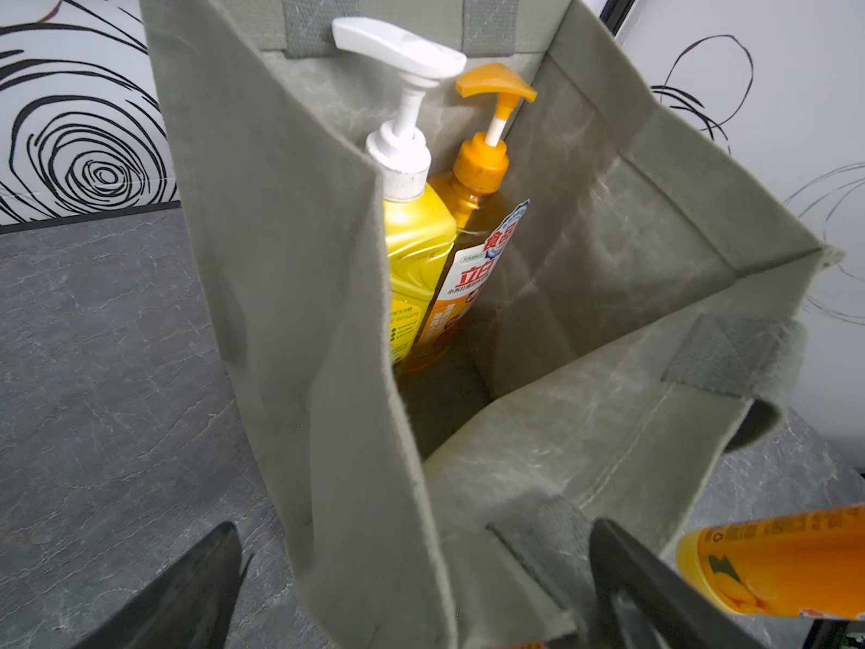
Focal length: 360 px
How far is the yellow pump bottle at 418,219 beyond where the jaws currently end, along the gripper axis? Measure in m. approximately 0.141 m
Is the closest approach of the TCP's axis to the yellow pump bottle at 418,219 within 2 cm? no
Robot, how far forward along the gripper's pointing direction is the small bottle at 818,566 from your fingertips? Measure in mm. approximately 72 mm
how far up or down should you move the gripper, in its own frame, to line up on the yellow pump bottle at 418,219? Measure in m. 0.047 m up
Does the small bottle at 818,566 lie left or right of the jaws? right
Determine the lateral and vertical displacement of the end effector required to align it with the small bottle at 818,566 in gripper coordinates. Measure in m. 0.245 m right, then 0.131 m down
